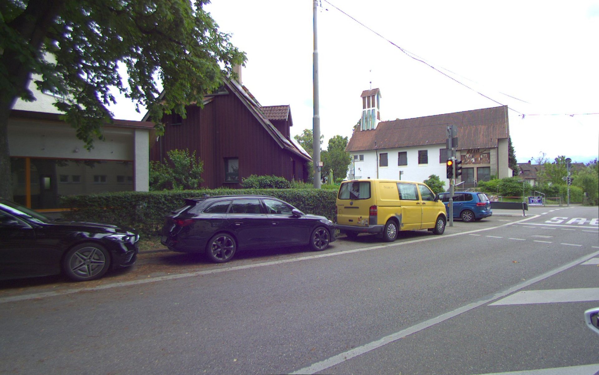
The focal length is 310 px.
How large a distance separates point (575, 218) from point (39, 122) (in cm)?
2443

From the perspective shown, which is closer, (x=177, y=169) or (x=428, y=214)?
(x=428, y=214)

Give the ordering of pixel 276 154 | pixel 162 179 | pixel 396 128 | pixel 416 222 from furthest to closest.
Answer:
pixel 396 128, pixel 276 154, pixel 162 179, pixel 416 222

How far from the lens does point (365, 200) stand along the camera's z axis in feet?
31.2

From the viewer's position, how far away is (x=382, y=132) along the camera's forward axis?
55916mm

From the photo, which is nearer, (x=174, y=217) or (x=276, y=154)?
(x=174, y=217)

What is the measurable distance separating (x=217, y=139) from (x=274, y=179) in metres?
4.11

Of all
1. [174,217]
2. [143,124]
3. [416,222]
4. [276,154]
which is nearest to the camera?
[174,217]

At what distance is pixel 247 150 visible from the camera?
55.2 feet

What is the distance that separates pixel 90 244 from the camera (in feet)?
17.2

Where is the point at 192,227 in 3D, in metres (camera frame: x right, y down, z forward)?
(-2.31, 0.77, 6.50)

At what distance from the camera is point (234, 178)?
17.3 metres

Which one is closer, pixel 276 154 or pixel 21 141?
pixel 21 141

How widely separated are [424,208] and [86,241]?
988 cm

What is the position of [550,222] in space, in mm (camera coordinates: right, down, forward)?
(11395, 1465, 14075)

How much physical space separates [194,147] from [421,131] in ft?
147

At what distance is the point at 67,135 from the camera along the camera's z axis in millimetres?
11694

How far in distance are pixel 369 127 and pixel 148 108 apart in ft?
179

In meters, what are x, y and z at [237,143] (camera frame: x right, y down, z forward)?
(-3.54, -2.43, 16.96)

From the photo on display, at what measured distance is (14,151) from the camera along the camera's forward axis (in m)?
10.9

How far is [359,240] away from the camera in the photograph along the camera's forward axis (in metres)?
9.57

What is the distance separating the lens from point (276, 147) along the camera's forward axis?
54.3ft

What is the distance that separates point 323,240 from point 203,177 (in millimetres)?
10115
